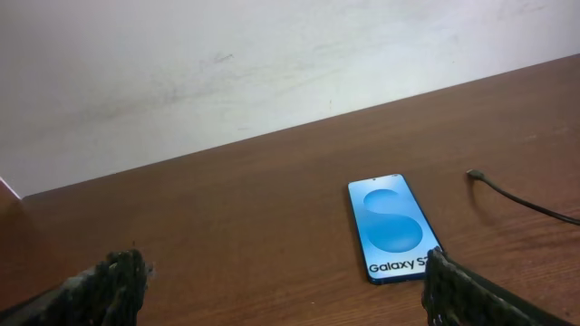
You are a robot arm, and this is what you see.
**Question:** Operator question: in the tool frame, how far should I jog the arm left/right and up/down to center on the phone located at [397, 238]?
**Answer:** right by 11.1 cm; down by 13.2 cm

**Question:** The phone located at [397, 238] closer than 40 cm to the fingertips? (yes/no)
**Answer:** yes

